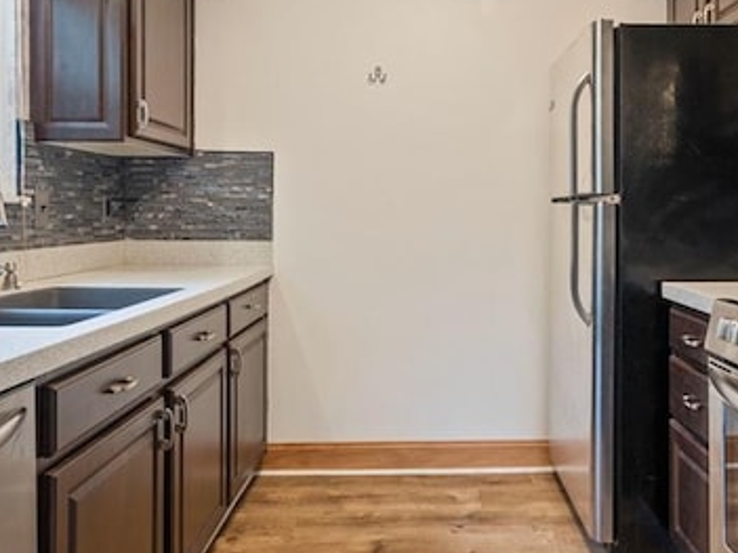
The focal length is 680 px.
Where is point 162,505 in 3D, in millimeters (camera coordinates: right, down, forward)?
(-505, 567, 1828)

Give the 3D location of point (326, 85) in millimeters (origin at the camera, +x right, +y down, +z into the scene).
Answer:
(-180, -859, 2991)

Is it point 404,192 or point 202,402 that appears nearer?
point 202,402

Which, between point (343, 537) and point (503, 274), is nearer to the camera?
point (343, 537)

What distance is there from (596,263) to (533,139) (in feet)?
3.44

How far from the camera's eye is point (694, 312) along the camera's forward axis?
5.89 ft

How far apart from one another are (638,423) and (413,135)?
5.10ft

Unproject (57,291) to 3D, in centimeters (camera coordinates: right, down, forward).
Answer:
(-96, 4, 226)

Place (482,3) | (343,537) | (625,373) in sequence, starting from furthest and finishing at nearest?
(482,3) → (343,537) → (625,373)

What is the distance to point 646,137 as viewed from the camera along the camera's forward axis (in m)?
1.94

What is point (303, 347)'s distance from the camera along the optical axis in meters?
3.09

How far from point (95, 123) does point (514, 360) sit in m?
1.92

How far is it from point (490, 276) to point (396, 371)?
1.96 feet

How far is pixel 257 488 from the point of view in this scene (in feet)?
9.53

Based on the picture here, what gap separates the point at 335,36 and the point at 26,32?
3.92 feet

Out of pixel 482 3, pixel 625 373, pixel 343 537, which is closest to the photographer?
pixel 625 373

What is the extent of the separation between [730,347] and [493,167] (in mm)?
1642

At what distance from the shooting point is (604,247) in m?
2.00

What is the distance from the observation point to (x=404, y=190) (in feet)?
9.82

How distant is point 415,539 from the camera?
2.41m

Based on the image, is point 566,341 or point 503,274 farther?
point 503,274

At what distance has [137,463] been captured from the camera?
65.3 inches

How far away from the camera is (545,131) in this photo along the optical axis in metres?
2.90
